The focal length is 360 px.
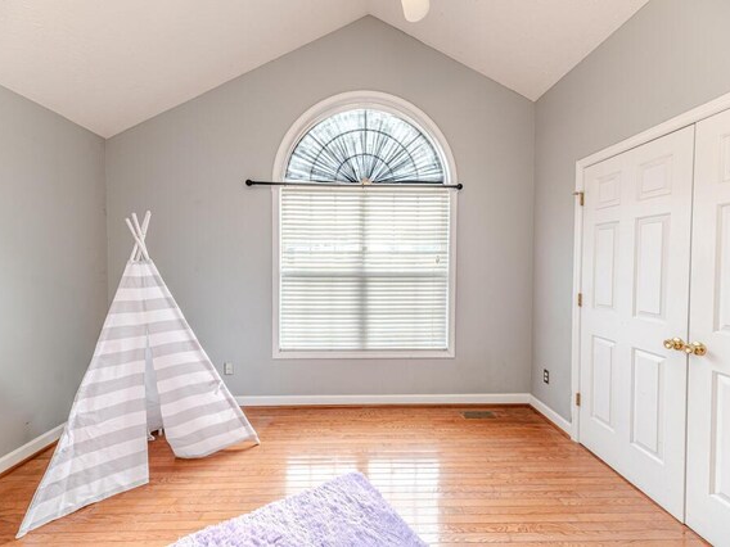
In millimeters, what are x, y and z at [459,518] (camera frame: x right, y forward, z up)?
(475, 1822, -1233)

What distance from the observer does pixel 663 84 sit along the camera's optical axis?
6.23ft

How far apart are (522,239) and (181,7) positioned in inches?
120

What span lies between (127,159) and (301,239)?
163 cm

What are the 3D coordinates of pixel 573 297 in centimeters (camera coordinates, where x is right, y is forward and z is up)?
(154, 267, -17)

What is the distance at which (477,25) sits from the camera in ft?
8.77

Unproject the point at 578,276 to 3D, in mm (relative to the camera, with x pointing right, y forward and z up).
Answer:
(1547, 2623, -23)

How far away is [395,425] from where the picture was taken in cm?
285

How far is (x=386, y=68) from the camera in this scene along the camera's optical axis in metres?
3.17

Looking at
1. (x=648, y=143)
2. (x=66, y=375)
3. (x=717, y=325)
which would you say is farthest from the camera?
(x=66, y=375)

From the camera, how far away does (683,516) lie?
1810 millimetres

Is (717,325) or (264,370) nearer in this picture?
(717,325)

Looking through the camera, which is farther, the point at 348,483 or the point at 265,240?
the point at 265,240

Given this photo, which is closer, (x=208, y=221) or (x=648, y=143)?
(x=648, y=143)

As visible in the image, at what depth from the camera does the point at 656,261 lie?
196 cm

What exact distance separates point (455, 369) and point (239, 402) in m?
1.94

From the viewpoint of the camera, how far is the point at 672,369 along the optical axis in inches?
73.4

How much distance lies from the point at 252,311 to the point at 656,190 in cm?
294

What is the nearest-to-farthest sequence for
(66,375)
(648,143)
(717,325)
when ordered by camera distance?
1. (717,325)
2. (648,143)
3. (66,375)

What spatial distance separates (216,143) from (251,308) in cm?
147

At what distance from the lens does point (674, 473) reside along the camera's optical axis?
1.85 m

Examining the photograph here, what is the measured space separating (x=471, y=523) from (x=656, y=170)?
209cm

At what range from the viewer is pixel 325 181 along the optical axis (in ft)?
10.5
